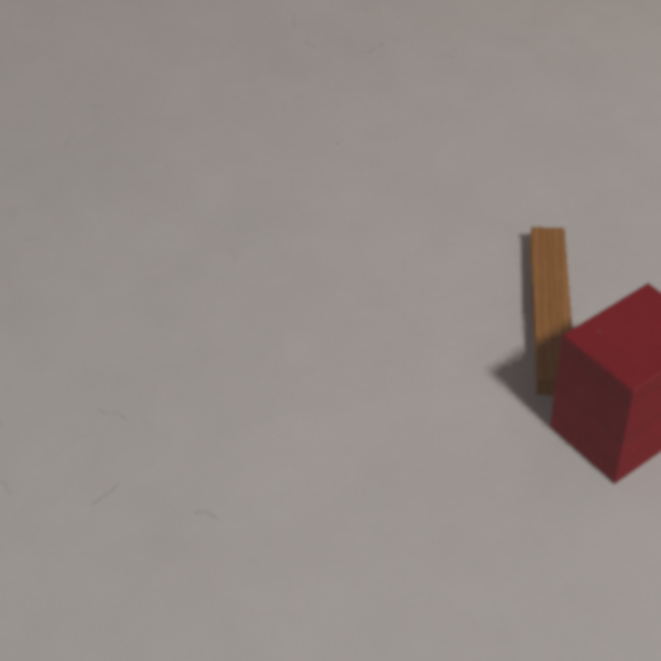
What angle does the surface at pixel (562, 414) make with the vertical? ~0 degrees.
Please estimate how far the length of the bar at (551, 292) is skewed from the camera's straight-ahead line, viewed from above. ~7 degrees.
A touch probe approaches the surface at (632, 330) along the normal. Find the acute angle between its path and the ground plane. ~90 degrees.
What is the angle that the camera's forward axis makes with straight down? ~44 degrees.
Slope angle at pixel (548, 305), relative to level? ~0 degrees.
